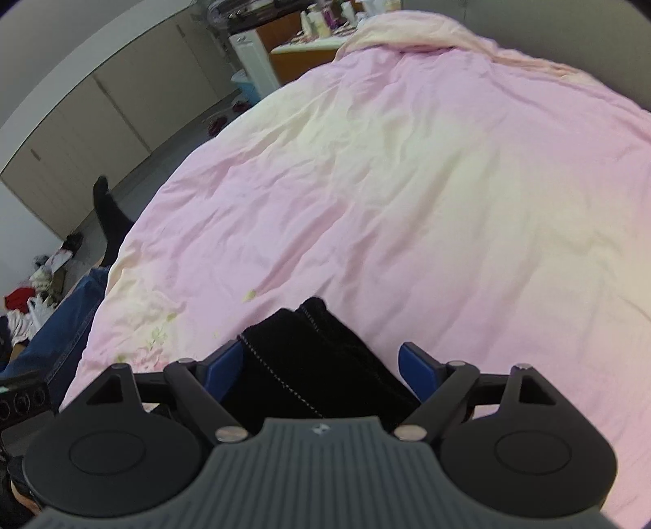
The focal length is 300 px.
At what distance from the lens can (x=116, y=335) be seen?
0.399m

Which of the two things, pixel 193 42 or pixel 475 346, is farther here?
pixel 193 42

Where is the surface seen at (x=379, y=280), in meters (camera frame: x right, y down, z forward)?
(0.060, 0.008, 0.315)

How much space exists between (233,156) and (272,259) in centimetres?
27.6

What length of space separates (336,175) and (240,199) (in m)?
0.161

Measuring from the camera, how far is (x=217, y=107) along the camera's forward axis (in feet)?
8.964

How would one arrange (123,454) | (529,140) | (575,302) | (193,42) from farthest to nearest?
(193,42) → (529,140) → (575,302) → (123,454)

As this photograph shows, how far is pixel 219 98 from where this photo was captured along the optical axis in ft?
8.776

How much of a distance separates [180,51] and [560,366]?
3328 millimetres

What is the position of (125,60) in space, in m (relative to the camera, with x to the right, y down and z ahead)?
(-1.836, -1.975, 1.854)

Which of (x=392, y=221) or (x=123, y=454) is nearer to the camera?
(x=123, y=454)

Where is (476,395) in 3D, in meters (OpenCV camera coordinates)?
(0.048, 0.038, 0.080)

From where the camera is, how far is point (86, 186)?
2353mm

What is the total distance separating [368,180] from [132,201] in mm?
2651

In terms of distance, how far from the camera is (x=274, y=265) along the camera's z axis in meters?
0.365

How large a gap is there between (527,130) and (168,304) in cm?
60.0

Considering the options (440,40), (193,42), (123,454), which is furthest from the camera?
(193,42)

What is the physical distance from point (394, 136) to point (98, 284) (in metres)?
0.603

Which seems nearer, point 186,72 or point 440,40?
point 440,40

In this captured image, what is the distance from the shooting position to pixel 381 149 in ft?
1.370

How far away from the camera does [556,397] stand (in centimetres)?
6.1

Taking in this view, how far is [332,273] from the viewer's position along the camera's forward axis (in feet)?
1.103

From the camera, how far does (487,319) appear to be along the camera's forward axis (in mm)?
258
